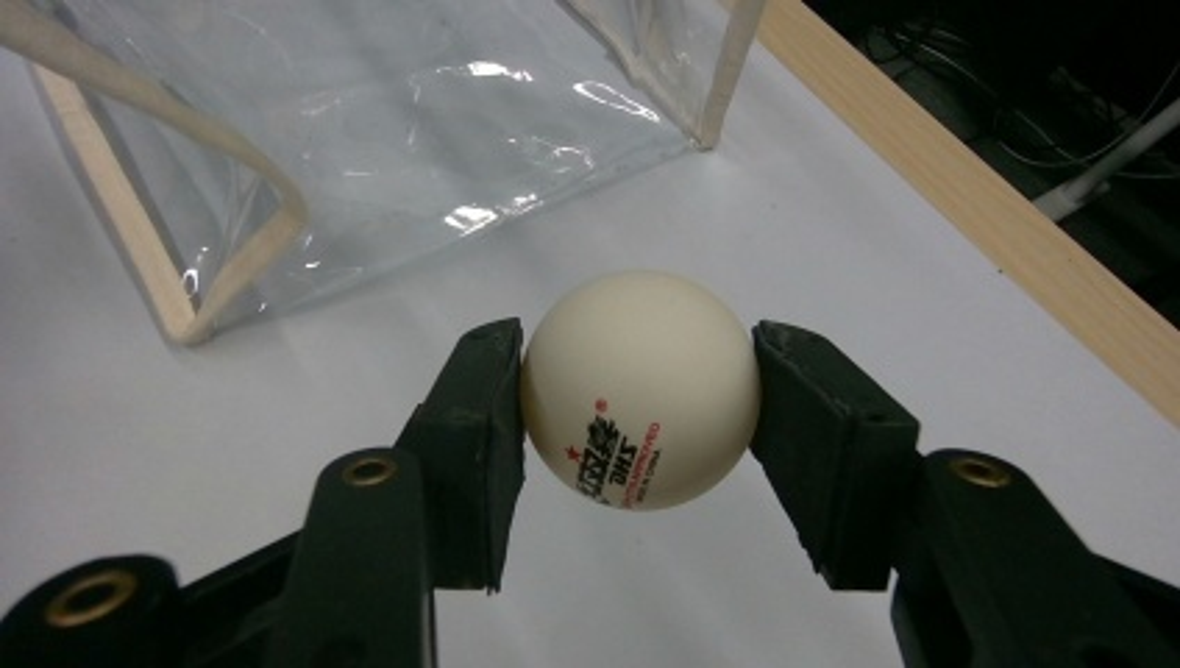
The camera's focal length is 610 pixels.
[request] Is the white ping-pong ball at column 641, row 393 more than 2.1 centimetres wide, edge to edge?
[reply] yes
[request] What's the depth of the white ping-pong ball at column 641, row 393 in this frame?
[reply] 7.3 centimetres
